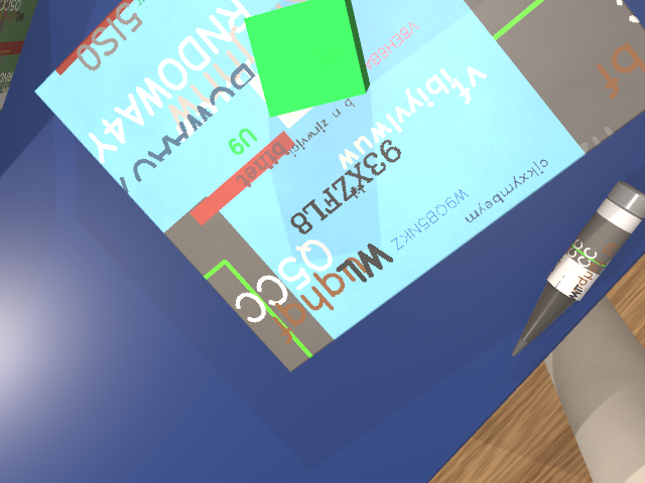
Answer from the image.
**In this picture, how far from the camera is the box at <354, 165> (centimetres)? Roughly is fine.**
31

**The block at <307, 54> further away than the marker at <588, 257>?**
No

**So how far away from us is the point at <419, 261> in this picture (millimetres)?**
323

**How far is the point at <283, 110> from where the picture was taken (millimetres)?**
273

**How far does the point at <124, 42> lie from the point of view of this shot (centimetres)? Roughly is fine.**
31

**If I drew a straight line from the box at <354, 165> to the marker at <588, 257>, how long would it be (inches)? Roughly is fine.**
5

